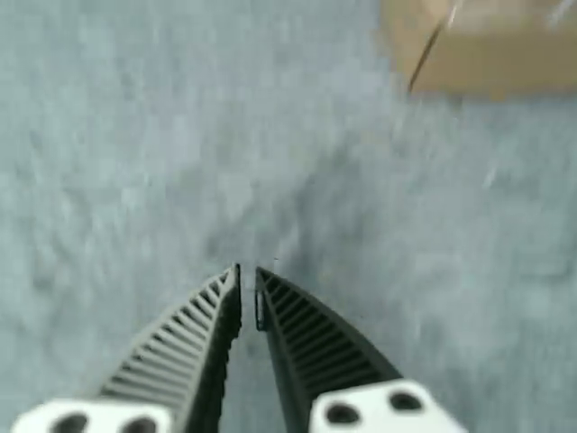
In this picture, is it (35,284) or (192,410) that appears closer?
(192,410)

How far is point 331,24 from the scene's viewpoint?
215 mm

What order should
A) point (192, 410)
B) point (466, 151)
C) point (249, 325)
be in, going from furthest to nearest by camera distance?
1. point (466, 151)
2. point (249, 325)
3. point (192, 410)

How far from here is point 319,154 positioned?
0.595 ft

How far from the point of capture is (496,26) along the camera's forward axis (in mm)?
189

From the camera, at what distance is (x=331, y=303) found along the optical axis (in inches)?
6.11

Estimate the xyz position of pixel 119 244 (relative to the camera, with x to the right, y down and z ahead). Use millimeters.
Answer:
(-67, 10, 164)

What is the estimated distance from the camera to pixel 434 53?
0.624 ft

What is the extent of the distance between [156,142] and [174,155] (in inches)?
0.45

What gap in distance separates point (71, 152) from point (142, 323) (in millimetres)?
85

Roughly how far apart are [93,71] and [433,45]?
0.535ft

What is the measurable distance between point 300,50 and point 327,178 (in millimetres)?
75

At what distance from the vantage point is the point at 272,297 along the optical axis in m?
0.111

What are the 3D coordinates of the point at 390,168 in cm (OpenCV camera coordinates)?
(4.6, -2.2, 17.9)

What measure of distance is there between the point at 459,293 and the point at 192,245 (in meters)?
0.106

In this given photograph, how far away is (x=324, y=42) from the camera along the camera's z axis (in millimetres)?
210

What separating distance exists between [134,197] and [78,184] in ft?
0.083

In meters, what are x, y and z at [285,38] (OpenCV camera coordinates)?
(-0.001, -0.093, 0.210)

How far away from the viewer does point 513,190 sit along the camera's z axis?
0.175 m

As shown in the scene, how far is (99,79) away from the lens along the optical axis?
7.83 inches

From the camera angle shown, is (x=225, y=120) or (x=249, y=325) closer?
(x=249, y=325)

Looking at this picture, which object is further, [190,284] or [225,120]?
[225,120]

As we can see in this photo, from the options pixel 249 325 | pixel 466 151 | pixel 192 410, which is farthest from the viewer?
pixel 466 151
